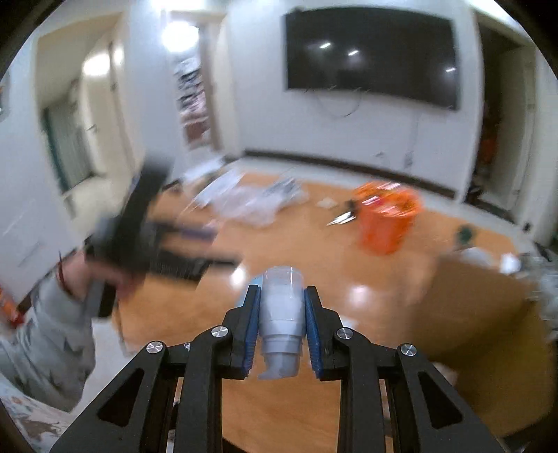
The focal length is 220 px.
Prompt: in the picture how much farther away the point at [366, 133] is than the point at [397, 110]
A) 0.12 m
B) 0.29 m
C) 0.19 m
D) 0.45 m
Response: B

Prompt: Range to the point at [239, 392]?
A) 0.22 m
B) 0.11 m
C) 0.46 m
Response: A

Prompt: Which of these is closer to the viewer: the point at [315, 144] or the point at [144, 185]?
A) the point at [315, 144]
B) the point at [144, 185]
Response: B

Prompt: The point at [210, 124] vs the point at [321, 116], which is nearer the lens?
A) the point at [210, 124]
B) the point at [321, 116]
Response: B

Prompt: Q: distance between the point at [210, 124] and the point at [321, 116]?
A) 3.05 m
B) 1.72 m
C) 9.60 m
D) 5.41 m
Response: B

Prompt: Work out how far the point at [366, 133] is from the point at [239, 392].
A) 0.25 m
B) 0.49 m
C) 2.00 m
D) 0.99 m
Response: C

